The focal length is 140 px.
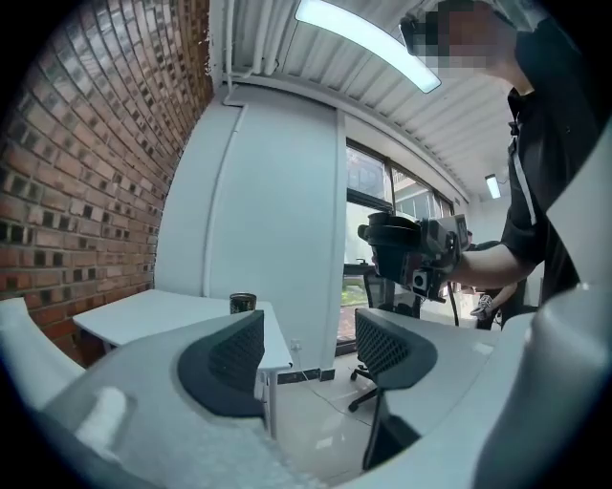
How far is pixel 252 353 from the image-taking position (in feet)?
0.254

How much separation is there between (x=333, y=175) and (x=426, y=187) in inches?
94.43

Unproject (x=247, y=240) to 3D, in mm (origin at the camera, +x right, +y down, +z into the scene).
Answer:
(-405, -4, 921)

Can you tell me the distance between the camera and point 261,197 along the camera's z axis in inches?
38.33

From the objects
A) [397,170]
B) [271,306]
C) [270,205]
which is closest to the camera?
[271,306]

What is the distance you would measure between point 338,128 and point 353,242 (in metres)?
1.237

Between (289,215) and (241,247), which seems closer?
(241,247)

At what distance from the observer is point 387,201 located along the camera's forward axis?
1727 mm

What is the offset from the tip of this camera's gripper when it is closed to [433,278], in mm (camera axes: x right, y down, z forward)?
(193, 7, 74)

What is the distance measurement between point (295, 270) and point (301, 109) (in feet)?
5.080

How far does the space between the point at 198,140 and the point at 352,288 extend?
2.008 meters

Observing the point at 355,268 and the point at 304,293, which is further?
the point at 355,268

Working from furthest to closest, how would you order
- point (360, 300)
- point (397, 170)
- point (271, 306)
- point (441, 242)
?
1. point (397, 170)
2. point (360, 300)
3. point (271, 306)
4. point (441, 242)

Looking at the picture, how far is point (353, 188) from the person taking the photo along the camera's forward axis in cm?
162.5

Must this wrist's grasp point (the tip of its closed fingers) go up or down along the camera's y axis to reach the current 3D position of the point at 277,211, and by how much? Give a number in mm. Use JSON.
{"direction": "up", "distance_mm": 262}

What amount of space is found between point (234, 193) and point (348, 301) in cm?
149.8

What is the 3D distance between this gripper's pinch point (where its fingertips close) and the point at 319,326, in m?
1.103

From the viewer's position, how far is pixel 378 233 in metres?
0.180

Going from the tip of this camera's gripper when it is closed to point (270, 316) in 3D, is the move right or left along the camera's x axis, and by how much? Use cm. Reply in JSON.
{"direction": "left", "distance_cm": 19.8}

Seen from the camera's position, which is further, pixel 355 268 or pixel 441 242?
pixel 355 268

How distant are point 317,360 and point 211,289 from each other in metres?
0.992

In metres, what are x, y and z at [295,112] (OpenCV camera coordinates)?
(-0.126, -1.255, 1.128)

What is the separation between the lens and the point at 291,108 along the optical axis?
1.120 metres

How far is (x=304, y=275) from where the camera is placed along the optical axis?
1.023 m

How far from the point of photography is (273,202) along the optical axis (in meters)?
0.998

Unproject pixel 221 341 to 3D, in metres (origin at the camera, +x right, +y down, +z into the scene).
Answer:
(-0.040, 0.046, 0.053)

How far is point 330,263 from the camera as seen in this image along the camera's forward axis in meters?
1.097
